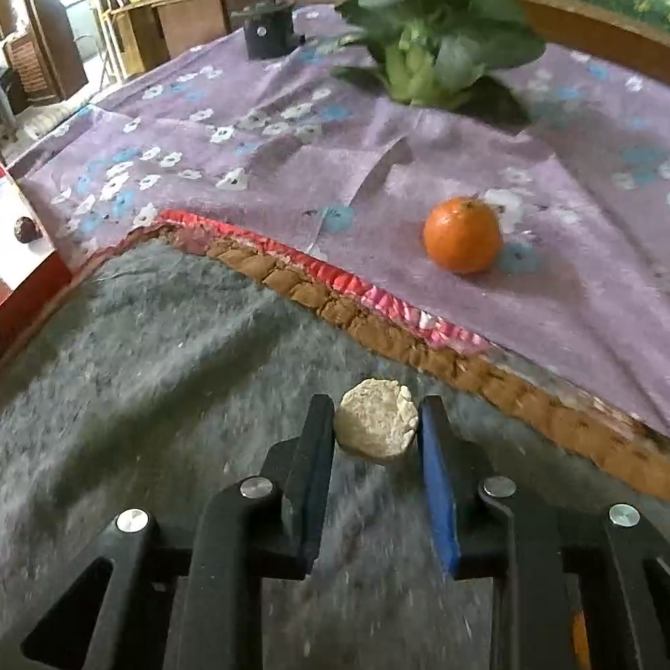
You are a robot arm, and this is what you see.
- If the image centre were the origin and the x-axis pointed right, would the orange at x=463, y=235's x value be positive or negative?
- Positive
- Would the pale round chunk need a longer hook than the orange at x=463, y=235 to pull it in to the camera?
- No
